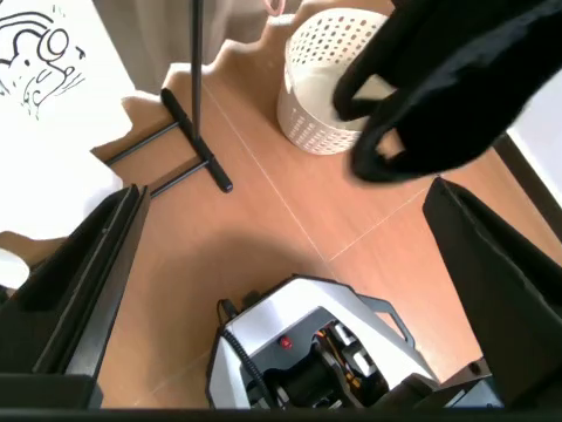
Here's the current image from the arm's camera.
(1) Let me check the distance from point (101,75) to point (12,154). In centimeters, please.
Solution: 27.4
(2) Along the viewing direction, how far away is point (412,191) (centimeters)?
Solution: 141.1
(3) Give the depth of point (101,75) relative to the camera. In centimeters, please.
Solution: 66.5
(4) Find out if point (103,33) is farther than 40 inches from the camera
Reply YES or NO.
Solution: NO
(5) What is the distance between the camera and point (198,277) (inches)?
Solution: 47.4
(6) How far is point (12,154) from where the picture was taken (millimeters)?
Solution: 452
